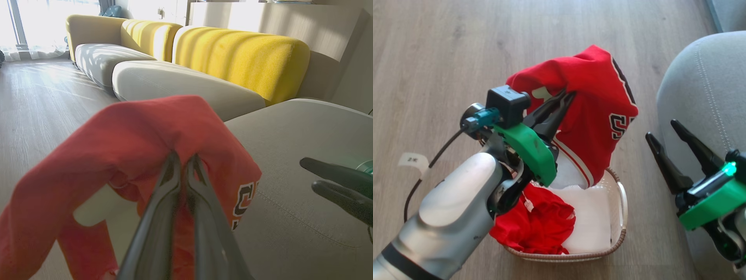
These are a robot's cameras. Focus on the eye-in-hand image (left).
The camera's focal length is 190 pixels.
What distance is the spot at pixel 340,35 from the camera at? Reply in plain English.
Measured from the camera, the spot at pixel 340,35 is 1.067 meters away.
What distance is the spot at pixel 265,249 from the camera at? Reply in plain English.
Measured from the camera, the spot at pixel 265,249 is 0.444 meters away.
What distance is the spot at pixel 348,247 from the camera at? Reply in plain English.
Measured from the camera, the spot at pixel 348,247 is 0.356 meters away.
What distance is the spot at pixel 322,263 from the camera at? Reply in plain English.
Measured from the camera, the spot at pixel 322,263 is 0.368 meters away.
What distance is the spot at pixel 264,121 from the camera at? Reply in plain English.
Measured from the camera, the spot at pixel 264,121 is 0.738 meters away.
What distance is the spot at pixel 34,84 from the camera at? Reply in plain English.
Measured from the camera, the spot at pixel 34,84 is 1.937 meters away.
